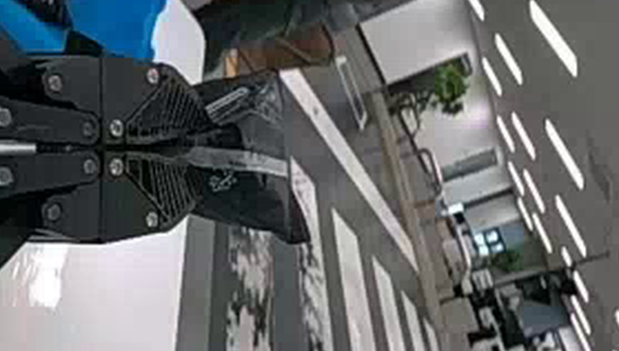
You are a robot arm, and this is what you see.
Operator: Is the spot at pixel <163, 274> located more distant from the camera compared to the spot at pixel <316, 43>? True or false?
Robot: False
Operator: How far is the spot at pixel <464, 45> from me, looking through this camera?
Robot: 7.5 m
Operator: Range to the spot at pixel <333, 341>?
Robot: 3.1 m
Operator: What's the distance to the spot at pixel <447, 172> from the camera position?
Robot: 8.0 m
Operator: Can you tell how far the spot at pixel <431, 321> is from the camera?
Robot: 6.3 m
